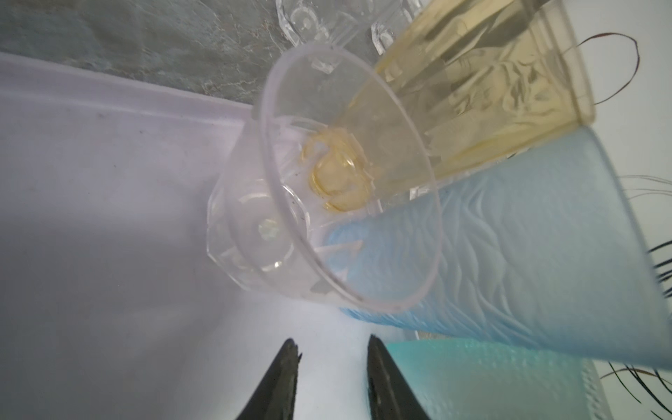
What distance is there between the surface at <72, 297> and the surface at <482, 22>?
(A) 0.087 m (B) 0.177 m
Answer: (B) 0.177 m
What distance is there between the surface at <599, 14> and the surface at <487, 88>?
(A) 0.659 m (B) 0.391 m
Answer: (A) 0.659 m
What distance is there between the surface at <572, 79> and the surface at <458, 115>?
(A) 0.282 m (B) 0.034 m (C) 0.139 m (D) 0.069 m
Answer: (B) 0.034 m
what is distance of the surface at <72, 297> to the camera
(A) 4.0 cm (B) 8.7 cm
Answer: (B) 8.7 cm
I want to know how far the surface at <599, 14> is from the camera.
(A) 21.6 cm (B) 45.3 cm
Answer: (B) 45.3 cm
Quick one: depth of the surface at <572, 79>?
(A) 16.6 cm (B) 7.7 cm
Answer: (B) 7.7 cm
